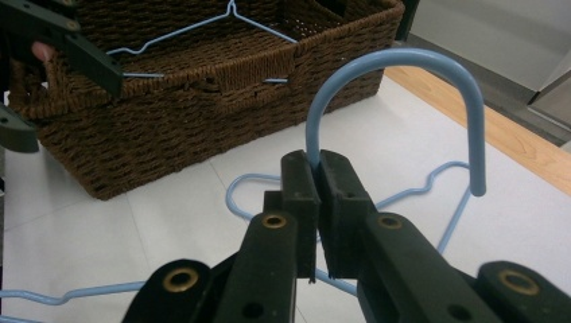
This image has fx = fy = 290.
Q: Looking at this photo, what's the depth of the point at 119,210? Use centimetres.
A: About 28.9 cm.
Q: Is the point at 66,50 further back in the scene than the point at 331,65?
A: No.
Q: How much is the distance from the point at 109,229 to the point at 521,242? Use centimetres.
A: Straight line: 38.5 cm.
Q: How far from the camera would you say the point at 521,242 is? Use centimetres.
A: About 26.8 cm.
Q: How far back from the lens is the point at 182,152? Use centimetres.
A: Somewhere near 30.9 cm.
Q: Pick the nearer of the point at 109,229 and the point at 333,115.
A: The point at 109,229 is the nearer one.
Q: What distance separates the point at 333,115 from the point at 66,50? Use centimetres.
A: 28.5 cm
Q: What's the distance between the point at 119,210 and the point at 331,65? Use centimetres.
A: ~27.1 cm
